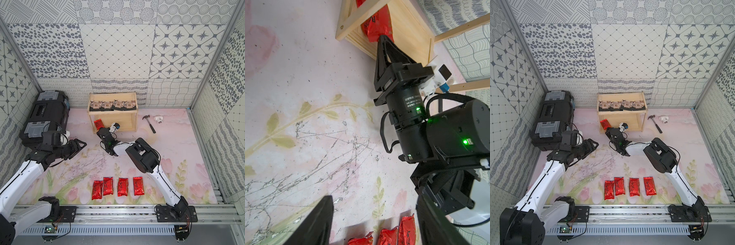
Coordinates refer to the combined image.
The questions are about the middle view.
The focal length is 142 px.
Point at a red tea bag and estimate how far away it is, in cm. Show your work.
Position in the image: (376, 26)
Edges: (361, 27), (391, 22)
Size in pixels = sqrt((391 - 361)**2 + (27 - 22)**2) = 30 px
Physical size ~ 5.6 cm
Distance = focal length * physical size / size in pixels = 142 * 5.6 / 30 = 26.5 cm
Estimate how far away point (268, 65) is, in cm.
18.2
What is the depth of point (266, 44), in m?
0.181
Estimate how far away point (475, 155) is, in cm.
15.9
